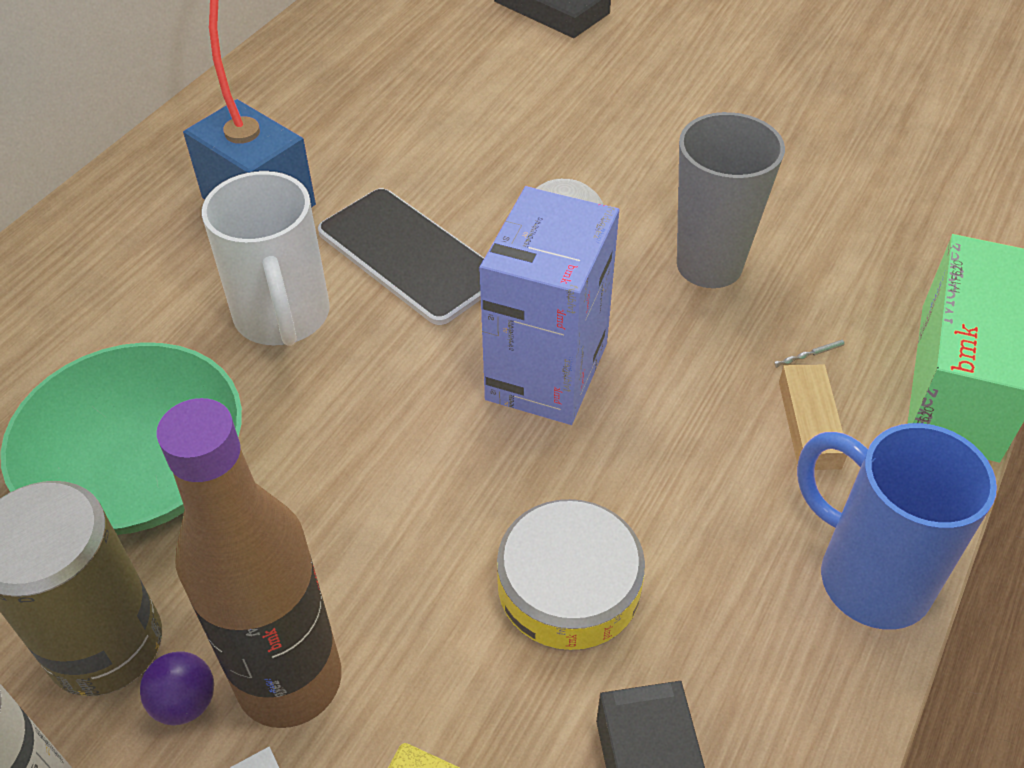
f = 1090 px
<question>Is the camera more than 1000 mm away from the ball seen at (177, 688)? (yes/no)</question>
<answer>No</answer>
<question>Is the camera more than 600 mm away from the surface at (558, 19)? (yes/no)</question>
<answer>Yes</answer>
<question>Is the camera more than 900 mm away from the mug seen at (267, 257)? (yes/no)</question>
<answer>No</answer>
<question>Is the camera more than 2000 mm away from the phone seen at (407, 254)? (yes/no)</question>
<answer>No</answer>
<question>Is the camera more than 300 mm away from the surface at (0, 623)? (yes/no)</question>
<answer>Yes</answer>
